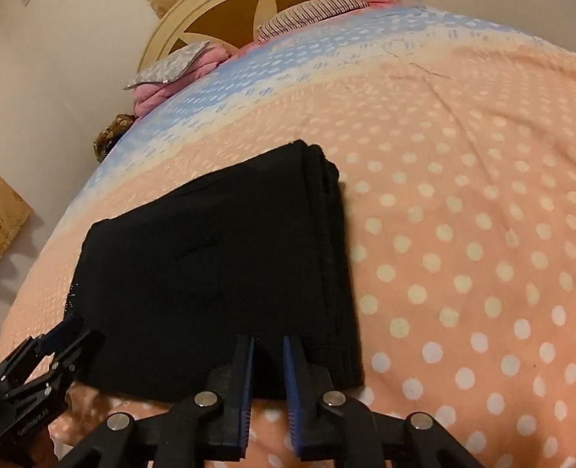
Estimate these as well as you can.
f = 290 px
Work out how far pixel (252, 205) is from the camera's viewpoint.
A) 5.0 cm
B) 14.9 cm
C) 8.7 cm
B
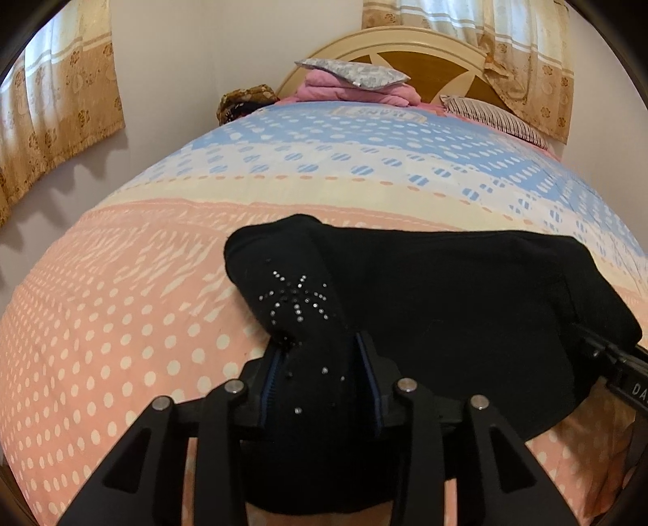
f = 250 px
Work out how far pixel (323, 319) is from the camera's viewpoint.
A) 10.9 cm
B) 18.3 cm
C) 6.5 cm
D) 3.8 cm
A
